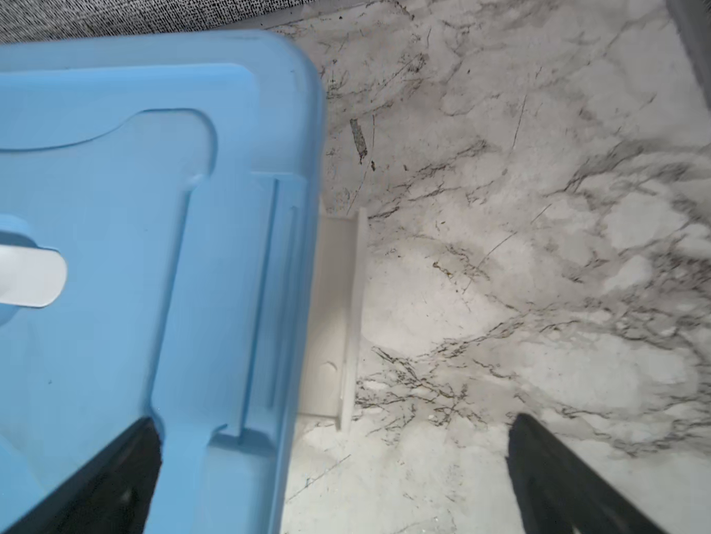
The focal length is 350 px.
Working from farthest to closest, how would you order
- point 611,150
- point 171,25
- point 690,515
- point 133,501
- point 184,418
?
point 171,25 > point 611,150 > point 690,515 > point 184,418 > point 133,501

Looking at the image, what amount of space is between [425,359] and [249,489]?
7.71 inches

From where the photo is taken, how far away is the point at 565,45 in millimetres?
323

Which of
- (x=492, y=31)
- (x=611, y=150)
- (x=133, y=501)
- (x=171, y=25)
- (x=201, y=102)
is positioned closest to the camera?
(x=133, y=501)

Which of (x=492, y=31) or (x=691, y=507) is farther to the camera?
(x=492, y=31)

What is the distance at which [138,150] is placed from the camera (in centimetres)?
15.2

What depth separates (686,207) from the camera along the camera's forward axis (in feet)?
0.958

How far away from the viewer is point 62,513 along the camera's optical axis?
0.207 feet

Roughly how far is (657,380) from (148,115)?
0.367 metres

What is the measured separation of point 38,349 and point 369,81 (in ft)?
1.064

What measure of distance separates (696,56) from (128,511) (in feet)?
1.543

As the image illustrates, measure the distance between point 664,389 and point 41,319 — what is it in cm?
38.5

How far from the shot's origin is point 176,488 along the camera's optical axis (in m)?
0.125

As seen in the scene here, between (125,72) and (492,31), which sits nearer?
(125,72)

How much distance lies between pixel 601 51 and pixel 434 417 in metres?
0.334

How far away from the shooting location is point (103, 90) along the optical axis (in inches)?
6.30

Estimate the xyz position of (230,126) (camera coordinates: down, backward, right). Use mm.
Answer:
(-58, -146, -56)

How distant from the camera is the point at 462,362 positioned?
0.292 meters

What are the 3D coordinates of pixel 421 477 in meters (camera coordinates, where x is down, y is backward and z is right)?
(0.149, -0.283, 0.049)

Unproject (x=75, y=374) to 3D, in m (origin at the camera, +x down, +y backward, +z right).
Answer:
(0.041, -0.137, -0.115)

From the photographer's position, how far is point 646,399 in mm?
276

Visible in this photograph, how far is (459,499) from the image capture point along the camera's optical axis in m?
0.278
